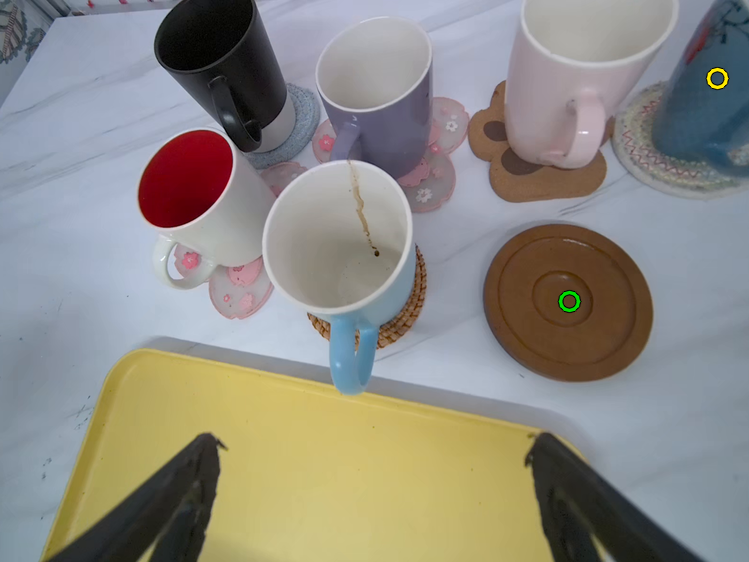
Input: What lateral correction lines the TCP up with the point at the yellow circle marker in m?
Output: 0.206 to the right
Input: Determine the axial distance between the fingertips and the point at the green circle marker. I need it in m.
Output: 0.136
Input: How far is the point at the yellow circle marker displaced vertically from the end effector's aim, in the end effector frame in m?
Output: 0.096 up
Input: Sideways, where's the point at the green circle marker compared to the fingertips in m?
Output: 0.147 to the right
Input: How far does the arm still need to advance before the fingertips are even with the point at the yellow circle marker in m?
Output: 0.150
